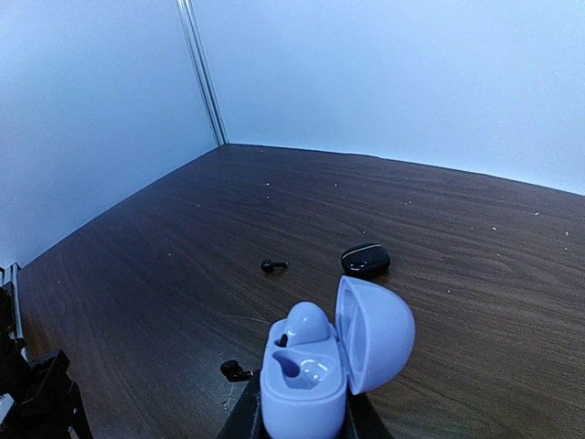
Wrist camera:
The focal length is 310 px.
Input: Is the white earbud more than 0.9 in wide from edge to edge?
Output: No.
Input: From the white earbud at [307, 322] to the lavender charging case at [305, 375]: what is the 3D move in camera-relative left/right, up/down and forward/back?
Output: Left: 0.0 in / down: 0.4 in / back: 0.5 in.
